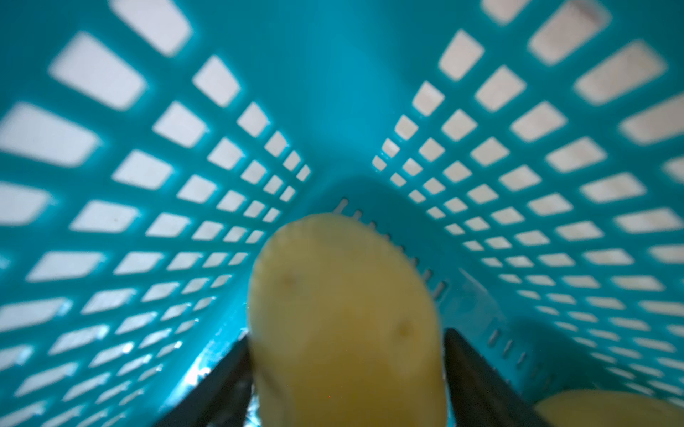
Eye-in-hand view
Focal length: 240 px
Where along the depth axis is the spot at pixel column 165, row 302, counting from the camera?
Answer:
0.076 m or so.
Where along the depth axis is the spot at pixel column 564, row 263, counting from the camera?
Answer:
0.077 m or so.
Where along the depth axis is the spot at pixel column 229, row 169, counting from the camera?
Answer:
0.063 m or so.
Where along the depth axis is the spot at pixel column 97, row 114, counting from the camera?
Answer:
0.034 m or so.
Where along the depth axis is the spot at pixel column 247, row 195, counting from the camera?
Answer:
0.077 m or so.
